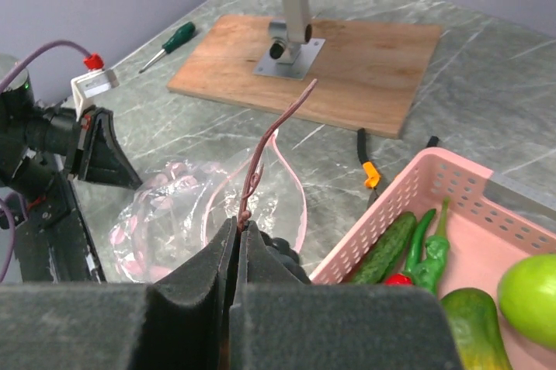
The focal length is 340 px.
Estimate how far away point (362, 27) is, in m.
0.574
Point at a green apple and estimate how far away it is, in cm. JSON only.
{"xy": [536, 290], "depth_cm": 27.0}
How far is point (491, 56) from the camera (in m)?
0.478
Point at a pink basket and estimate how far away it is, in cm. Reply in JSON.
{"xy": [495, 236], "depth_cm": 35.5}
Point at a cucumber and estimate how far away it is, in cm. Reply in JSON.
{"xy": [383, 256], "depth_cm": 35.6}
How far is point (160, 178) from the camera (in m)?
0.541
